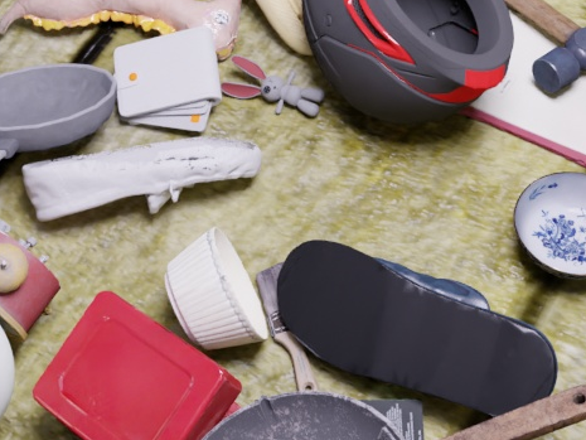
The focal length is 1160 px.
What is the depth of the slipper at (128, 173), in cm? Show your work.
Edges: (27, 193), (261, 155)
Real size across the view ≈ 24.6 cm
Size in the image = √((261 - 27)² + (193 - 155)²) = 237 px
Distance from the camera = focal length × real size / size in the image = 1160 × 24.6 / 237 = 120.4 cm
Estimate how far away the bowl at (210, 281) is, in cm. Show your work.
Edges: (204, 233), (259, 342)
Real size across the view ≈ 11.5 cm
Size in the image = √((259 - 204)² + (342 - 233)²) = 122 px
Distance from the camera = focal length × real size / size in the image = 1160 × 11.5 / 122 = 109.3 cm
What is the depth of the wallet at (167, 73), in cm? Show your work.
Edges: (113, 79), (220, 79)
Real size across the view ≈ 11.7 cm
Size in the image = 220 - 113 = 107 px
Distance from the camera = focal length × real size / size in the image = 1160 × 11.7 / 107 = 126.8 cm
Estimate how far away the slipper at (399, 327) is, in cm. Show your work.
Edges: (275, 285), (556, 377)
Real size across the view ≈ 26.9 cm
Size in the image = √((556 - 275)² + (377 - 285)²) = 296 px
Distance from the camera = focal length × real size / size in the image = 1160 × 26.9 / 296 = 105.4 cm
